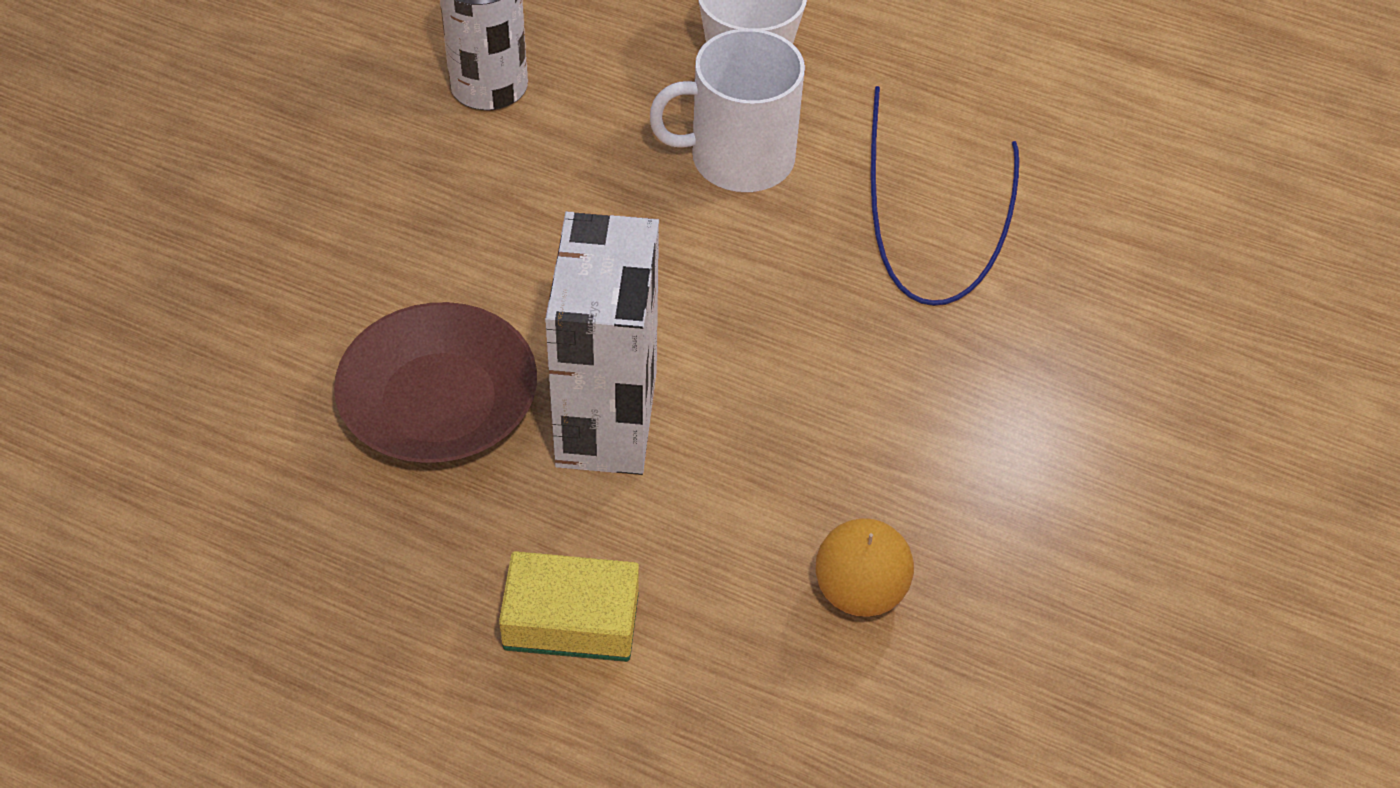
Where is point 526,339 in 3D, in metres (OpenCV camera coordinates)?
(-0.131, -0.041, 1.295)

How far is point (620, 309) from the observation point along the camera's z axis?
3.598ft

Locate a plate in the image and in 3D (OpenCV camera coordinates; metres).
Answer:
[435, 382], at (-0.195, -0.008, 1.263)

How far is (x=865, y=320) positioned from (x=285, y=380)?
43.9cm

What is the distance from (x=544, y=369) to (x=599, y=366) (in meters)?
0.161

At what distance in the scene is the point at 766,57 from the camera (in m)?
1.382

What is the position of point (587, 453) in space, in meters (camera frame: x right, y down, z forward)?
(-0.079, 0.042, 1.207)

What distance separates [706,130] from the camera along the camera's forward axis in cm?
135.9

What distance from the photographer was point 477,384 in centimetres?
126.3

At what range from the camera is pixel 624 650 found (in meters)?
1.121

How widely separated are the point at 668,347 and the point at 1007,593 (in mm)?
315

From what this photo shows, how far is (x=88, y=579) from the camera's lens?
1160mm

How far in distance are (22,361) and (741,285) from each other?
542 millimetres

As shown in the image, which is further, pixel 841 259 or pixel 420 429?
pixel 841 259

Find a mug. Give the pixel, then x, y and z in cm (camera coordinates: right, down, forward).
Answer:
[737, 127], at (2.9, -20.8, 133.7)

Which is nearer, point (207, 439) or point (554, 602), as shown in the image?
point (554, 602)

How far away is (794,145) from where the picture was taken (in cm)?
138.8

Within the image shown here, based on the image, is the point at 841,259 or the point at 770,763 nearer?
the point at 770,763

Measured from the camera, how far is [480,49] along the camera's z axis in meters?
1.382
